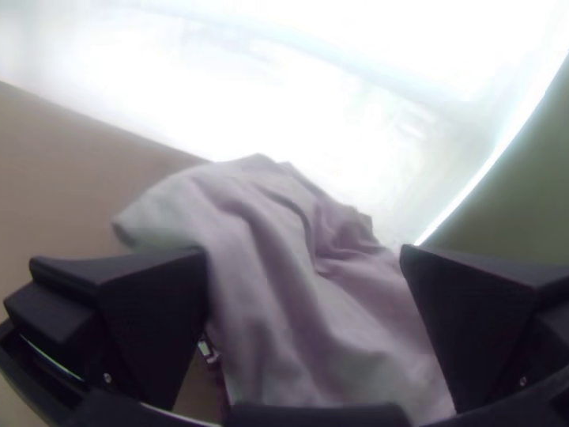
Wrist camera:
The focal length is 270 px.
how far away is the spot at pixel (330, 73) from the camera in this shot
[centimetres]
45.1

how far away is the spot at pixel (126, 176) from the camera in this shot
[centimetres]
30.2

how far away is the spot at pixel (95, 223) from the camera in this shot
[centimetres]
24.7

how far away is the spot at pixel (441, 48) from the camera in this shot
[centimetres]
36.3

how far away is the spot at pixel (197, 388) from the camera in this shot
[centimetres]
18.5

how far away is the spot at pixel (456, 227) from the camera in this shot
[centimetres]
62.5

